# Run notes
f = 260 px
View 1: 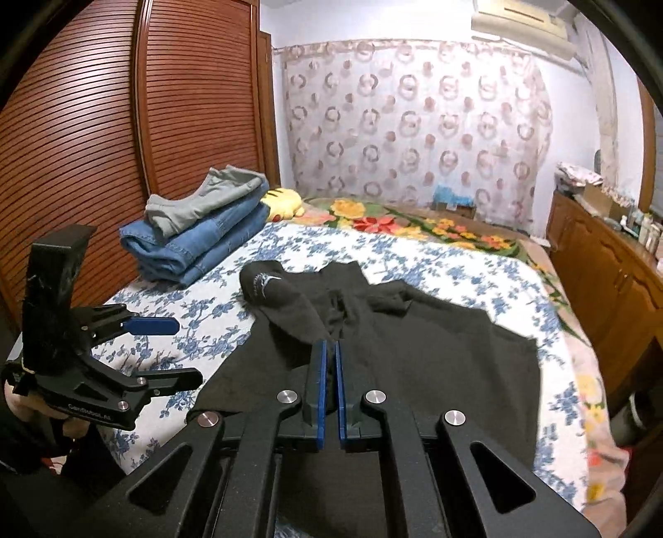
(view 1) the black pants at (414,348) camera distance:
9.2 in
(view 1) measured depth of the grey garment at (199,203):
14.4 in
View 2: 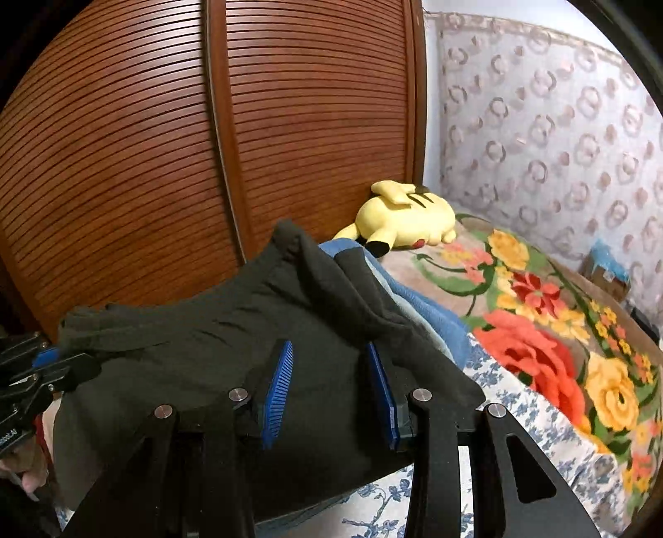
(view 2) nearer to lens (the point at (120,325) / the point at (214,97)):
The point at (120,325)
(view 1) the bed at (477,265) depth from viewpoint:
13.8 in
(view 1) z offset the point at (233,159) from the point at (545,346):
34.2 in
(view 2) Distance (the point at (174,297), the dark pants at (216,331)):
25.0 in
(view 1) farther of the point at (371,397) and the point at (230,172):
The point at (230,172)
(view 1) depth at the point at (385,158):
72.3 in
